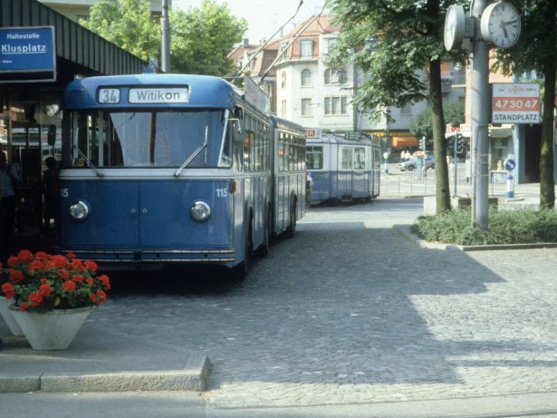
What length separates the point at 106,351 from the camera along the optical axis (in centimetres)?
859

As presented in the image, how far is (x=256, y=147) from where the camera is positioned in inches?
633

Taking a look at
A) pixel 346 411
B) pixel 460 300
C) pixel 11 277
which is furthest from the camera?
pixel 460 300

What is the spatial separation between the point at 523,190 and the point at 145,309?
43.7m

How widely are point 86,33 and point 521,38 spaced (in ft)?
30.8

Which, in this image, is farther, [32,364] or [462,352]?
[462,352]

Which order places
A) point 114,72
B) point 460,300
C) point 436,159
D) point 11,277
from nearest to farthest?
point 11,277
point 460,300
point 114,72
point 436,159

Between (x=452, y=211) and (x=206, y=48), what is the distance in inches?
1126

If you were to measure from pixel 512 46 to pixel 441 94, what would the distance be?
348cm

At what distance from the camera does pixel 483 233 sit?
19.7 meters

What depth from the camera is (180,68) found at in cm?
4981

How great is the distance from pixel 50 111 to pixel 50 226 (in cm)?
286

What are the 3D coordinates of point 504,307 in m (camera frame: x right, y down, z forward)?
(2.69, 1.17, 12.16)

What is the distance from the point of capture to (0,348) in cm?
853

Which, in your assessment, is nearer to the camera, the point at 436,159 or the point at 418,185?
the point at 436,159

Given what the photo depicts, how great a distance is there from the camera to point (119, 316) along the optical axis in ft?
37.0

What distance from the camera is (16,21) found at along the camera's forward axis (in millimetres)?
12966

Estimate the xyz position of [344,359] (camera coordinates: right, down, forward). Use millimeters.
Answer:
(580, 1324, 8933)

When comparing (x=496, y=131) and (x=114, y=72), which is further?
(x=496, y=131)

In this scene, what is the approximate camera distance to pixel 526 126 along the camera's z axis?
65.9 meters

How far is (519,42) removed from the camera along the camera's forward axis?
21.1 m

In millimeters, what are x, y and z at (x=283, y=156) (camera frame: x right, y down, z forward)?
(109, -1082, 20777)

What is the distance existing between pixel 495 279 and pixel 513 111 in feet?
19.4
